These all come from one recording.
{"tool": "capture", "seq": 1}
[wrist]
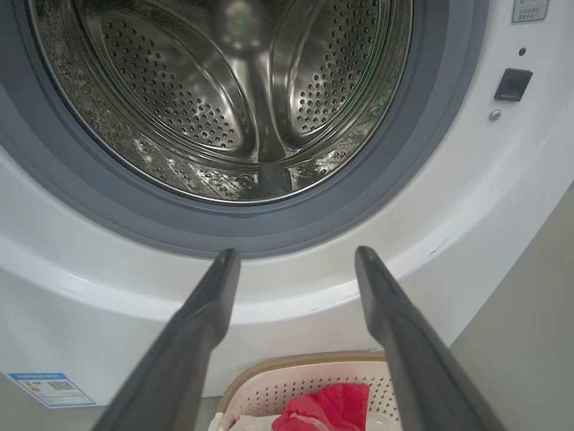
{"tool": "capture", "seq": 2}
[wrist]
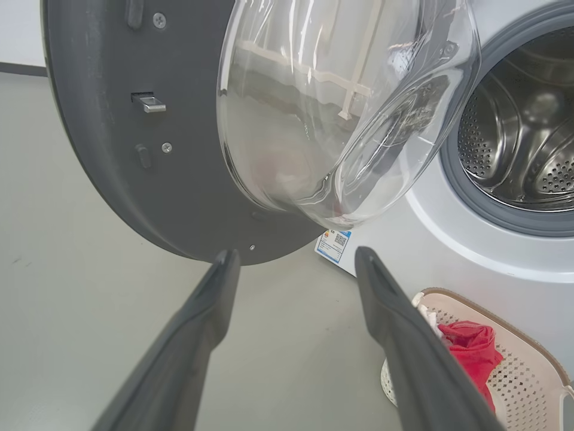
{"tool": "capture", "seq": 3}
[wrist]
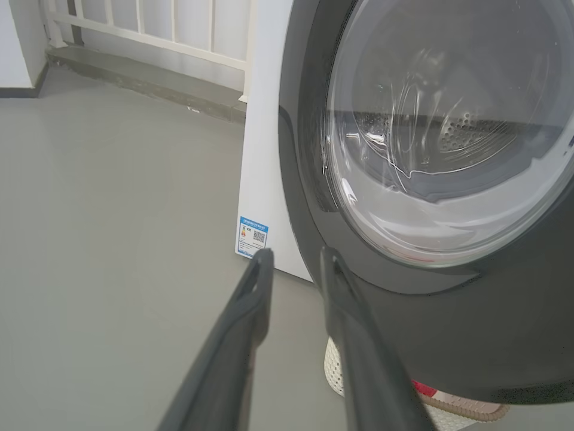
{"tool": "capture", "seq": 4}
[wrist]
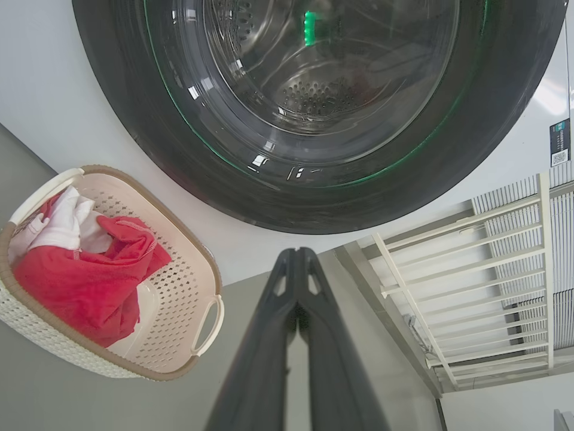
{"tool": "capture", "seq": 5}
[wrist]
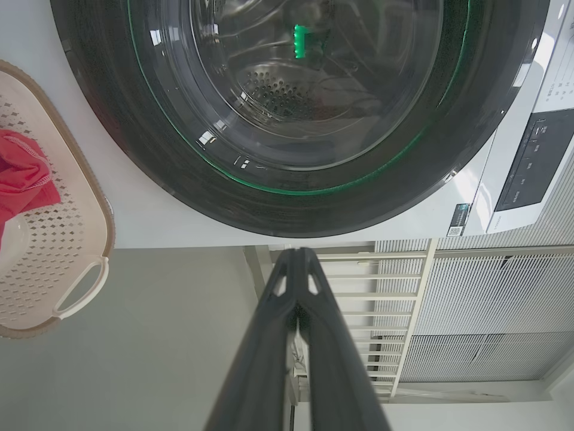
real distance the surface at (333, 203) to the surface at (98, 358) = 0.649 metres
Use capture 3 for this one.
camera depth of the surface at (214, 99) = 1.211 metres
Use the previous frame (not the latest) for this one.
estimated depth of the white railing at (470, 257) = 1.402 metres
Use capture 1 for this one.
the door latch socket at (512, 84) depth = 0.197 metres
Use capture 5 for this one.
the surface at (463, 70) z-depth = 0.319 metres
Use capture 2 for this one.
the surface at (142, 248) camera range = 0.638 metres
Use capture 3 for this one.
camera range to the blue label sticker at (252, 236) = 0.645 metres
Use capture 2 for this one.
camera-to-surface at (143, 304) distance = 0.543 metres
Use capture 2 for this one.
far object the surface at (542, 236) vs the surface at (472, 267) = the surface at (472, 267)
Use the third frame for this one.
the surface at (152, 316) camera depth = 0.530 metres
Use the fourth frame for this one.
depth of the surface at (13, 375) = 0.353 metres
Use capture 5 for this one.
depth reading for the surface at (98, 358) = 0.656 metres
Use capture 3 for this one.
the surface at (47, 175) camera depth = 0.735 metres
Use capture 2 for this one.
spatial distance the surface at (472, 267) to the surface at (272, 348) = 0.426 metres
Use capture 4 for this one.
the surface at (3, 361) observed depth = 0.349 metres
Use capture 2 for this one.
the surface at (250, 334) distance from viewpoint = 0.551 metres
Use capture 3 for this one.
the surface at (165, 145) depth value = 0.973 metres
